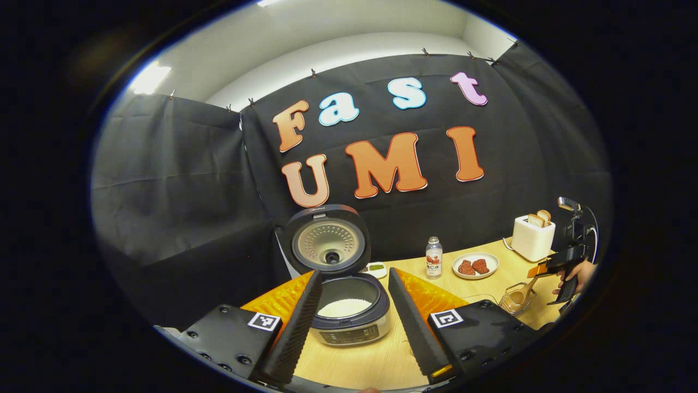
Does the rice cooker at (351,319) appear deeper in the image than pixel (265,119)?
1: Yes
2: No

2

how far between the rice cooker at (351,319) and pixel (337,98)
1: 107cm
2: 700cm
3: 374cm
4: 200cm

1

From the camera, how far is pixel (362,202)?
1: 359cm
2: 224cm
3: 88cm
4: 140cm

3

